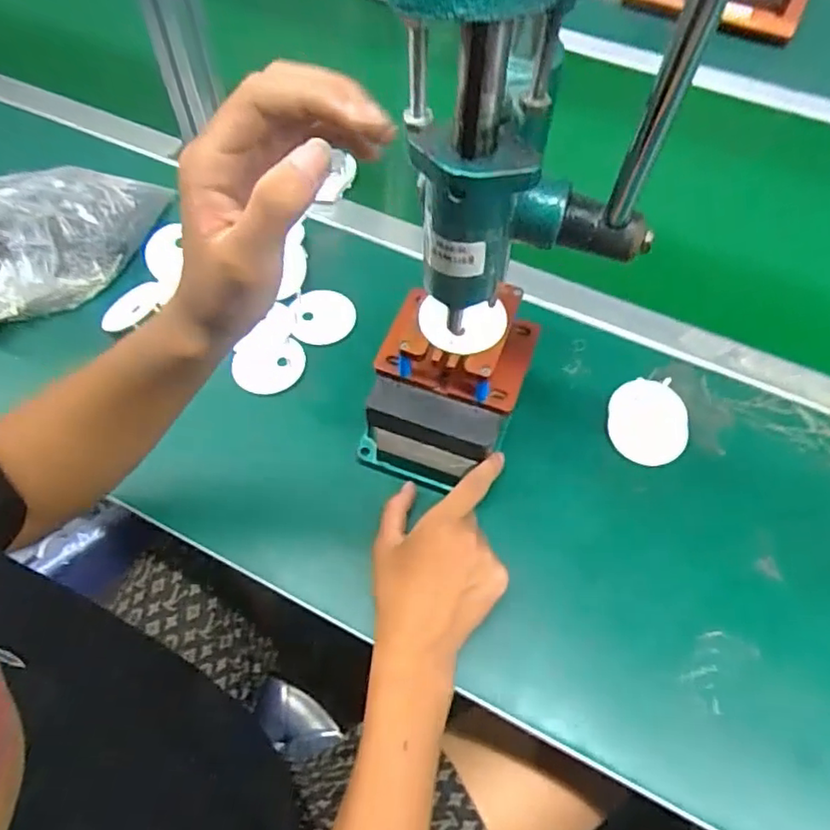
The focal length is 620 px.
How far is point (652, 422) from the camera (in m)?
0.521
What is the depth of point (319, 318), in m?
0.589
